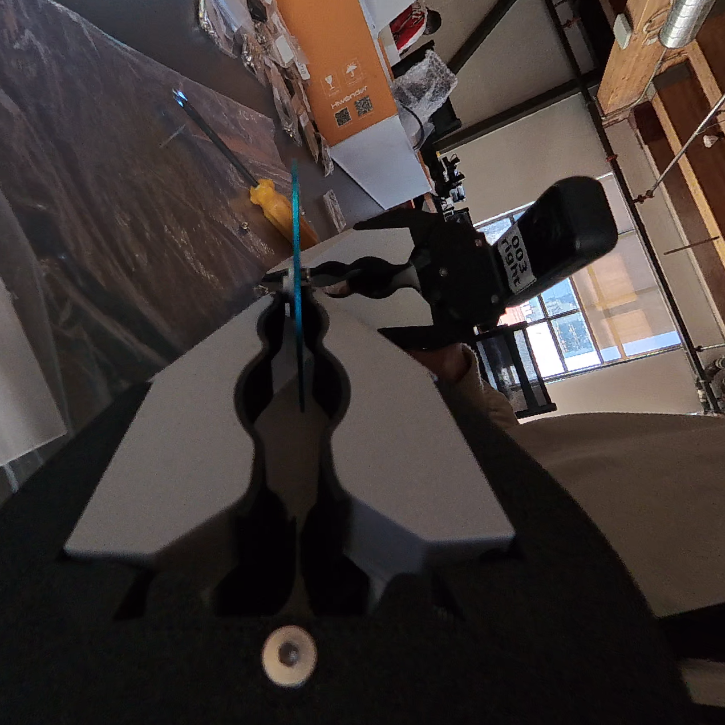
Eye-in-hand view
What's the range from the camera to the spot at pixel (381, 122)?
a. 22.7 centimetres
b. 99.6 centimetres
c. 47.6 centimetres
c
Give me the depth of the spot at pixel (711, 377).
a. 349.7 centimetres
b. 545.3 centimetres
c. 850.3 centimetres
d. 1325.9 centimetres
b
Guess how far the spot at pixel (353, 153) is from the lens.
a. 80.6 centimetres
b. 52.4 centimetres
b
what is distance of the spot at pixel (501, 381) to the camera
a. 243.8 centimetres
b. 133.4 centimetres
a
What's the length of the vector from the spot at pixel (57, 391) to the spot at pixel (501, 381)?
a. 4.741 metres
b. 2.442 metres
b
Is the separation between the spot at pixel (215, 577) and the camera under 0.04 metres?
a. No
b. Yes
a
